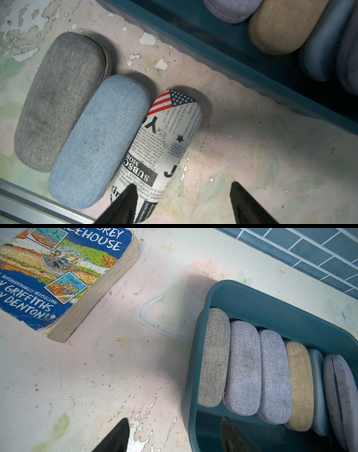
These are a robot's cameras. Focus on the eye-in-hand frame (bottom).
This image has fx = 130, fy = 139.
Input: How far is the blue paperback book @ (58, 276) laterally from where the fingertips are? Use a full sentence.
Output: I need to move sideways to line up with the blue paperback book @ (58, 276), and the move is 16.4 cm to the left.
Input: how much further does the gripper need to advance to be level with the blue paperback book @ (58, 276)
Use a full sentence.
Output: Moving straight along its axis, the tool tip reaches the level of the blue paperback book @ (58, 276) after 13.5 cm.
